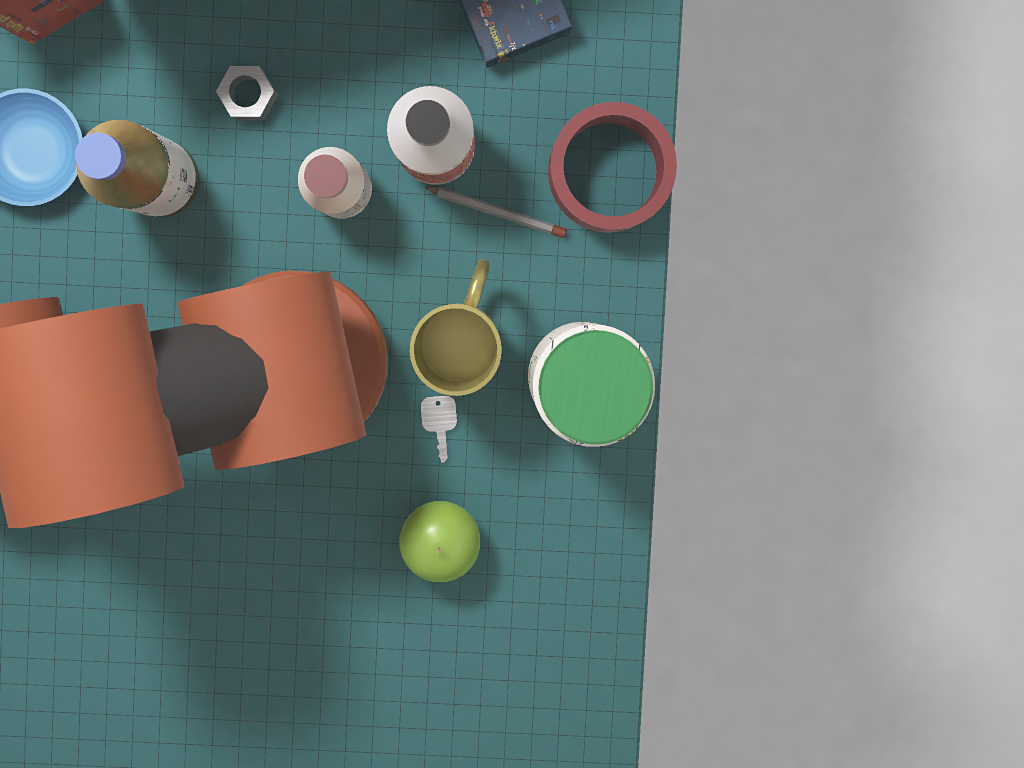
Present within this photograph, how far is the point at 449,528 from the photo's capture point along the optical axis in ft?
3.37

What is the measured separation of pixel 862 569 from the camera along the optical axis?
5.999 ft

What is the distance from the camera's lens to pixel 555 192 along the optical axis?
102.9 centimetres

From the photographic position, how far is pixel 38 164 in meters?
1.06

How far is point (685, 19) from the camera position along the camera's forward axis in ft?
5.84

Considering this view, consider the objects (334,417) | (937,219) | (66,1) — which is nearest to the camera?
(334,417)

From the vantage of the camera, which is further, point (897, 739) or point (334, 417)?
point (897, 739)

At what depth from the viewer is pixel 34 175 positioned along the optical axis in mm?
1056

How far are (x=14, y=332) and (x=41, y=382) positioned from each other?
33mm

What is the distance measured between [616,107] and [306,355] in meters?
0.31

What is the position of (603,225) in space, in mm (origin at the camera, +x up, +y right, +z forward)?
(120, 69, 1022)

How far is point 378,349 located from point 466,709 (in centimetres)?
30.1

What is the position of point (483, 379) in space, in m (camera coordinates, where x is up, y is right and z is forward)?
(0.003, -0.021, 0.985)

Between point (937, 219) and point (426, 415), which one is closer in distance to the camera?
point (426, 415)

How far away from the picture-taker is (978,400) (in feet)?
5.96

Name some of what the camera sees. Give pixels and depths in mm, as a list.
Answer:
- bowl [35,147]: 1055 mm

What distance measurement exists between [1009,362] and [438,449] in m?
1.04

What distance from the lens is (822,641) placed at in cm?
183.4
